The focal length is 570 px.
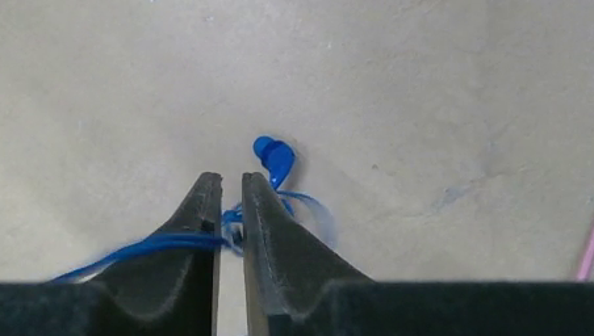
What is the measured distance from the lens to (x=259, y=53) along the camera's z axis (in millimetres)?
293

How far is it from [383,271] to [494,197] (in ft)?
0.20

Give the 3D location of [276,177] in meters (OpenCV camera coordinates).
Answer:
(-0.011, 0.004, 0.278)

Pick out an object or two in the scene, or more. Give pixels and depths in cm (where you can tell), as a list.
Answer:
- blue cable (129, 251)
- blue plug (274, 154): 27.8 cm

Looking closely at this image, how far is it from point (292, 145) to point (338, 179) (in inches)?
1.13

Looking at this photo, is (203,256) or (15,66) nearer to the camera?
(203,256)

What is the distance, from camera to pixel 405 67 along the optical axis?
27.8 centimetres

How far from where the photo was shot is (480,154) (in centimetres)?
27.2

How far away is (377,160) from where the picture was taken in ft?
0.93

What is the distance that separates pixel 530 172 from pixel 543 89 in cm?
3.8

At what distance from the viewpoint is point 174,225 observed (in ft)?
0.34

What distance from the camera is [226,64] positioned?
0.30 meters

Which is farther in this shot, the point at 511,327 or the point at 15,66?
the point at 15,66

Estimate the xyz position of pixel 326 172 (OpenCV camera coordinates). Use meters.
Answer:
(0.014, 0.002, 0.288)

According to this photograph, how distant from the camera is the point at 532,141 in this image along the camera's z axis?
267 mm

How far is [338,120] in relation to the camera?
0.938 ft

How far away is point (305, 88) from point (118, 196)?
0.395ft

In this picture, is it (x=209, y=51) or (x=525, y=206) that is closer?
(x=525, y=206)
